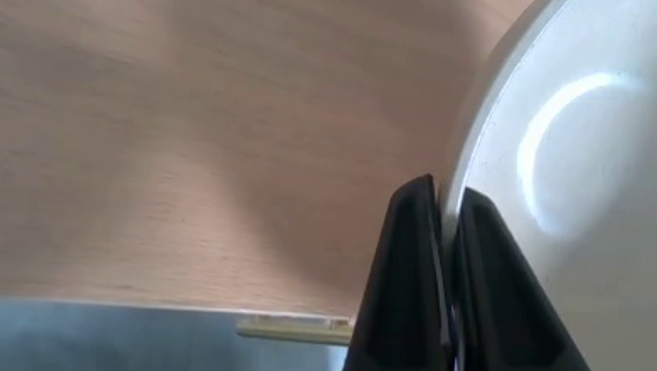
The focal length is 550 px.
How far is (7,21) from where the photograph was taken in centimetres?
13.1

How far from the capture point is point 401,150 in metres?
0.189

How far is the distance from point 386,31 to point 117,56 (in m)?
0.085

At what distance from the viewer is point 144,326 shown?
878 millimetres

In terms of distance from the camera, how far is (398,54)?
18.8 centimetres

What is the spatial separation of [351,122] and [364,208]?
29 millimetres

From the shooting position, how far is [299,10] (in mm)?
168

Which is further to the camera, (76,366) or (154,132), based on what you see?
(76,366)

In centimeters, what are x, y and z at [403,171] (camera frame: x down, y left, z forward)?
(-0.5, -2.6, 19.0)

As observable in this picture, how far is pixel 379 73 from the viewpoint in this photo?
0.183 meters

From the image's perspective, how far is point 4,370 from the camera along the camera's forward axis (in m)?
0.770

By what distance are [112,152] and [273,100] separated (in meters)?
0.046

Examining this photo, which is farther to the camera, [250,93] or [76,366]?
[76,366]

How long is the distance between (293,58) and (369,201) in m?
0.052

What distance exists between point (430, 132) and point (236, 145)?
0.074m

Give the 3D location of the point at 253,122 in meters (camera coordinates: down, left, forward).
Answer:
(-0.018, 0.021, 0.160)

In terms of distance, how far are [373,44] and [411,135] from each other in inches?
1.31

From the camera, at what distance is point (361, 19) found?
18.0 centimetres

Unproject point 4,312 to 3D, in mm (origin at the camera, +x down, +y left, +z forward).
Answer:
(174, 434, 783)

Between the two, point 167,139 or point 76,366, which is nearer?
point 167,139

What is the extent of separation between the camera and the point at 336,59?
175 millimetres
